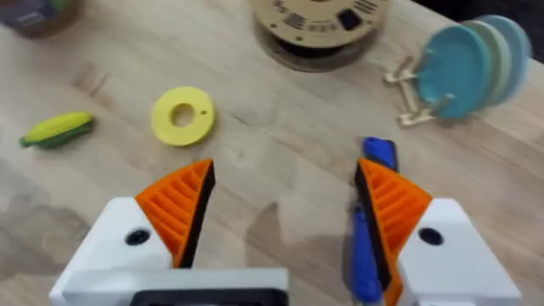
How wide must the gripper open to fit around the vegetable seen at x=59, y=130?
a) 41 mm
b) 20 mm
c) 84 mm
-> a) 41 mm
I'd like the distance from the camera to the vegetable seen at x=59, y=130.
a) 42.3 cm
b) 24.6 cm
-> a) 42.3 cm
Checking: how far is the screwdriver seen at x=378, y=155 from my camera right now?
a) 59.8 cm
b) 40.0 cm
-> b) 40.0 cm
